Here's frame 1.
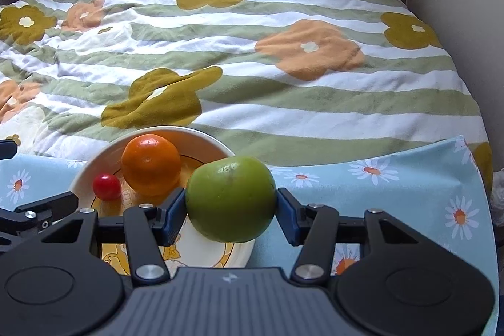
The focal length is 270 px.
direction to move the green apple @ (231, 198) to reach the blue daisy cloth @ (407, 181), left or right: right
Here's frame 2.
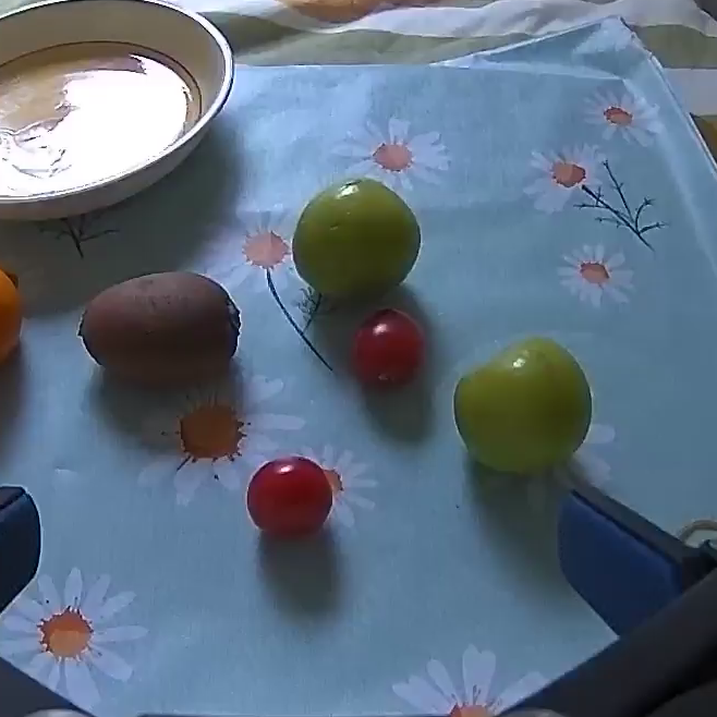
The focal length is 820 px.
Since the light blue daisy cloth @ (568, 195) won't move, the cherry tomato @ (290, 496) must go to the right in the image to meet it.
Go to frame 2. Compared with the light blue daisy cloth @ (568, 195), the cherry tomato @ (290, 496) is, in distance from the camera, closer.
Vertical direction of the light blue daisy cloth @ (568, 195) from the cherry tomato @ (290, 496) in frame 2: up
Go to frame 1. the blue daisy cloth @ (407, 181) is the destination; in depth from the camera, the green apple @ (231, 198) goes farther
